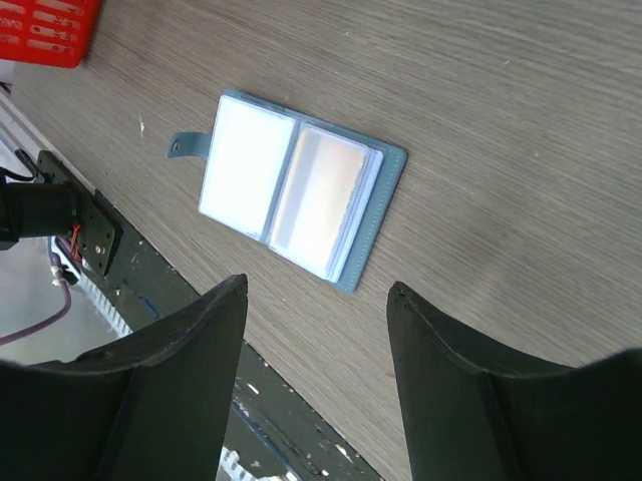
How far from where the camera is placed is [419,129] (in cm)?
23.9

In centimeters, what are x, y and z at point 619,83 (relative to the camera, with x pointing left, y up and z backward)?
(-14.1, 7.4, -18.4)

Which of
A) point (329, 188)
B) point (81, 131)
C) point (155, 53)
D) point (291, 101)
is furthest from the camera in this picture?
point (81, 131)

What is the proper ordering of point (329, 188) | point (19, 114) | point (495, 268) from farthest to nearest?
point (19, 114) → point (329, 188) → point (495, 268)

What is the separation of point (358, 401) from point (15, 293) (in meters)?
0.602

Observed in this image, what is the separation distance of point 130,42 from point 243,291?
37.4 cm

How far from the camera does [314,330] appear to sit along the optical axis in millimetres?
296

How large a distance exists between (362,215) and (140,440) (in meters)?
0.207

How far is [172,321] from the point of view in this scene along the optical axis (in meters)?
0.099

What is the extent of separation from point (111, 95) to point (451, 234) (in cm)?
38.8

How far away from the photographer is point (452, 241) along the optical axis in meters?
0.233

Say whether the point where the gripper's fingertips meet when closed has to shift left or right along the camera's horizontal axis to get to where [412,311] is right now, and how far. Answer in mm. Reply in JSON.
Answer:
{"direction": "right", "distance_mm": 28}

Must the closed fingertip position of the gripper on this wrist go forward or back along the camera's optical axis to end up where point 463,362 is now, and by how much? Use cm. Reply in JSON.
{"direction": "back", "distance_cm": 7.7}

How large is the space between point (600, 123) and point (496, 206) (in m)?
0.062

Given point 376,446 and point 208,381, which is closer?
point 208,381

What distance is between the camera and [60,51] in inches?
16.33

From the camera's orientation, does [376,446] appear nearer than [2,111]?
Yes

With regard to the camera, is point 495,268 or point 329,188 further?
point 329,188

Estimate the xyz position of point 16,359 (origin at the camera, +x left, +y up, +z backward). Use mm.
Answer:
(490, -191, -623)

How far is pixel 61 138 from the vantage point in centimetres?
49.0

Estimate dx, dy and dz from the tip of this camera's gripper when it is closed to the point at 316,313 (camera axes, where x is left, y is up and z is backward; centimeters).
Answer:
(0.2, -3.7, -14.5)

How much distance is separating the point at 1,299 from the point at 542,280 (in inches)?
30.88

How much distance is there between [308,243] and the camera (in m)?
0.279

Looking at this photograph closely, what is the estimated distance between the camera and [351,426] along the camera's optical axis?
0.936 ft

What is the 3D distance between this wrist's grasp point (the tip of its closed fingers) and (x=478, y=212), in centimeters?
12.4

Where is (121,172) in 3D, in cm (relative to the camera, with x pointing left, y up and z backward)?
(21.7, 7.3, -42.1)

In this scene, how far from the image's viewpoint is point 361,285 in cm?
27.1
